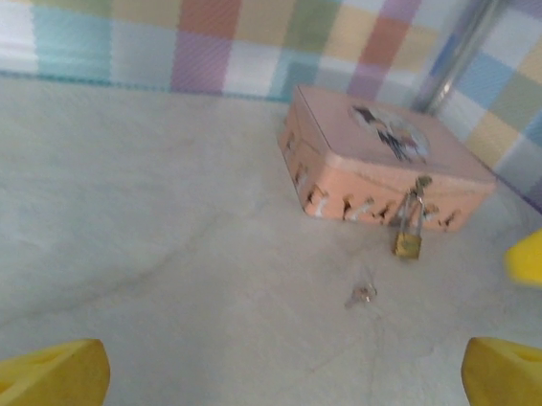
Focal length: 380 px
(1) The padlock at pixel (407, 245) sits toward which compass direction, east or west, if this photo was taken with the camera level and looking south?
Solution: west
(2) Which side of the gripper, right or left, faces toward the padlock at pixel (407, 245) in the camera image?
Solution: right
